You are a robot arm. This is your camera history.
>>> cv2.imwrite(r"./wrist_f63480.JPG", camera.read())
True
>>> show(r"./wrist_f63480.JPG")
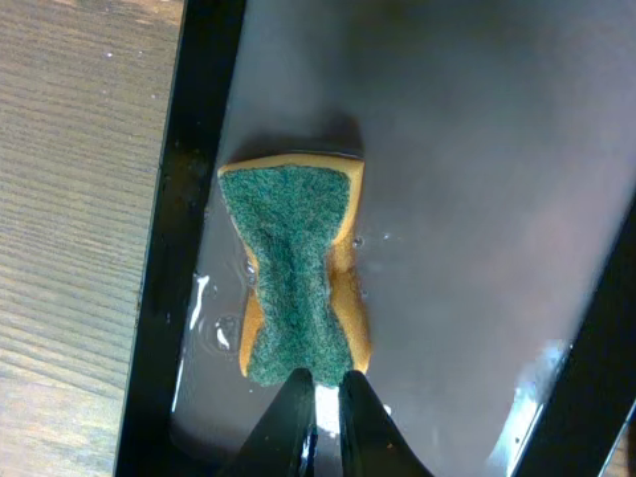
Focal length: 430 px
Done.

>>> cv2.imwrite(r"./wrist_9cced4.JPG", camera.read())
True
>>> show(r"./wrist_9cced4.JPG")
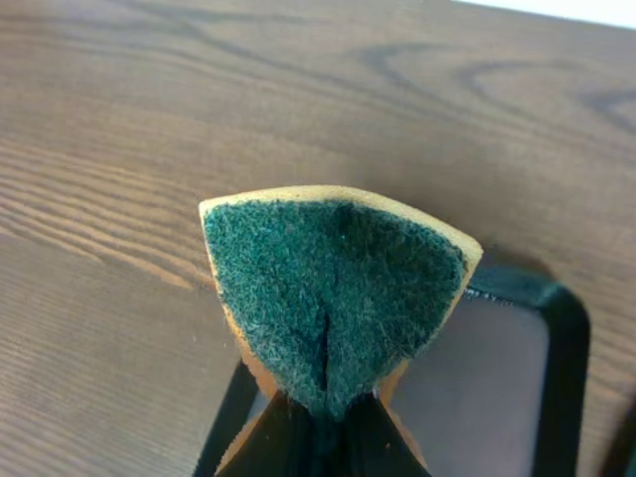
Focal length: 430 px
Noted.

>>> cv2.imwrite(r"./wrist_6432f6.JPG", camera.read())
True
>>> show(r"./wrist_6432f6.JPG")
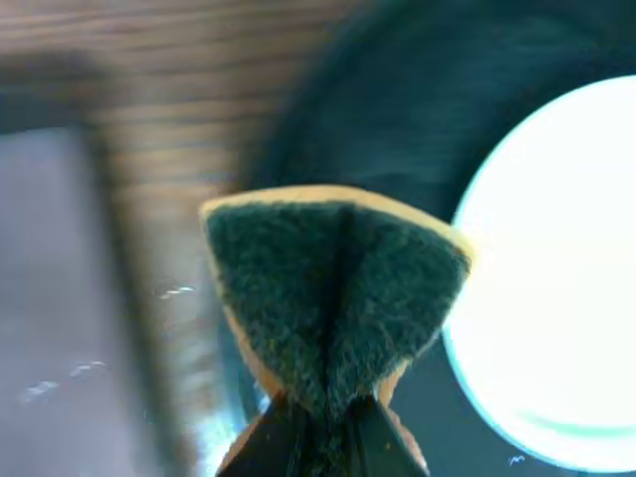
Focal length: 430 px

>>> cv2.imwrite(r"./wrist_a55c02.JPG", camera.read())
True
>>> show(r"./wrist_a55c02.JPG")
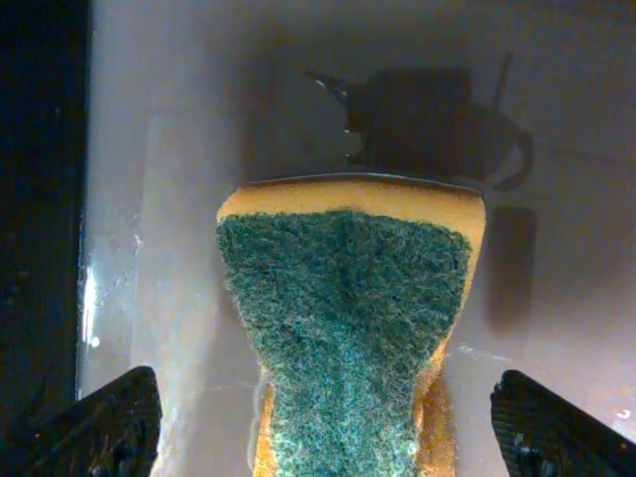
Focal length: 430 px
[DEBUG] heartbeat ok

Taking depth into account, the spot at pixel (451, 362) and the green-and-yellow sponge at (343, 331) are 4.3 cm apart.
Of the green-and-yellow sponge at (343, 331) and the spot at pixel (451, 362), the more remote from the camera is the spot at pixel (451, 362).
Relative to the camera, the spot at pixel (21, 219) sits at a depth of 10.2 cm.
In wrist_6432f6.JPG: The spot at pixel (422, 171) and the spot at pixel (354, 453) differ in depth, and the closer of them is the spot at pixel (354, 453).
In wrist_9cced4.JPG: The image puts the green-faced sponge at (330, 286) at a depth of 8.1 cm.
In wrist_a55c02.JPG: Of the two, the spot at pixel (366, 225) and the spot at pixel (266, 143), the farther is the spot at pixel (266, 143).
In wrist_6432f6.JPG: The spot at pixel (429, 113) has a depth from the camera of 20.1 cm.
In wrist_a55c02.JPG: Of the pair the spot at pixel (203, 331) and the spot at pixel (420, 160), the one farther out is the spot at pixel (203, 331).
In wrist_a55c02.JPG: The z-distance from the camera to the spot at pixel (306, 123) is 10.2 cm.
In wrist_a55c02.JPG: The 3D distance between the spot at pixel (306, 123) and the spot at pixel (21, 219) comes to 7.1 cm.
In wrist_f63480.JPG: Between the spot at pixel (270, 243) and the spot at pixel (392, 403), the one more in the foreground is the spot at pixel (270, 243).
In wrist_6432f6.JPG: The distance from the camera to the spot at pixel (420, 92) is 19.9 cm.
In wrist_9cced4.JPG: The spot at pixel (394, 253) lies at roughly 8.2 cm from the camera.
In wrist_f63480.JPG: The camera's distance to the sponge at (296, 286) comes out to 16.1 cm.
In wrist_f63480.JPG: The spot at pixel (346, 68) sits 17.1 cm from the camera.
